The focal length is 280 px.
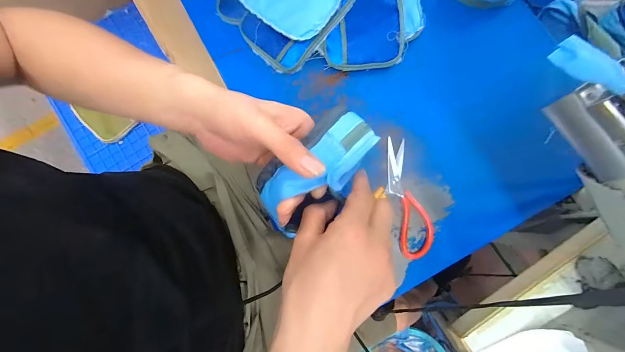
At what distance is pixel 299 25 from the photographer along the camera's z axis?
1.525ft

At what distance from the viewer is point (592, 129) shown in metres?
0.24

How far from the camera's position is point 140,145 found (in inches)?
31.75

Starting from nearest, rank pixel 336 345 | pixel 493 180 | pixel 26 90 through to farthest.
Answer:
pixel 336 345 → pixel 493 180 → pixel 26 90

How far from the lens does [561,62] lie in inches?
9.00

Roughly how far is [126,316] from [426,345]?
0.83 m

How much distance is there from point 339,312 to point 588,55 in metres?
0.27

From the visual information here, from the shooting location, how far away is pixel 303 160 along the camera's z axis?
21.8 centimetres

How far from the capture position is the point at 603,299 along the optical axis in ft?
0.84

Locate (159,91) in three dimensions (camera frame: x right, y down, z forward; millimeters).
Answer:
(-136, -75, 252)

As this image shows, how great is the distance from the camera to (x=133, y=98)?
26.3 cm

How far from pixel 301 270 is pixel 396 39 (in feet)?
1.41

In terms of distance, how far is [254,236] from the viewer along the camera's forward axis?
0.48 m

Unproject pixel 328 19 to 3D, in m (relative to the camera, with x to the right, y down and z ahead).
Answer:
(0.026, -0.257, 0.466)

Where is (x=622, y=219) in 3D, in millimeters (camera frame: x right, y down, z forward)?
(267, 37, 243)

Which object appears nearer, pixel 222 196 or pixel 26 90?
pixel 222 196

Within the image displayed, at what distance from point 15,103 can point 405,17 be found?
1.48 meters

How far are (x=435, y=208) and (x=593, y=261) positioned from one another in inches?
7.66

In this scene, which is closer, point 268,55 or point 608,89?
point 608,89

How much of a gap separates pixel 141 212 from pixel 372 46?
427mm

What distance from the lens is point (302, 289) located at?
0.22 m

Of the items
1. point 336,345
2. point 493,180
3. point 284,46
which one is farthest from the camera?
point 493,180

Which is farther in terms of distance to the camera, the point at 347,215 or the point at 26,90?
the point at 26,90
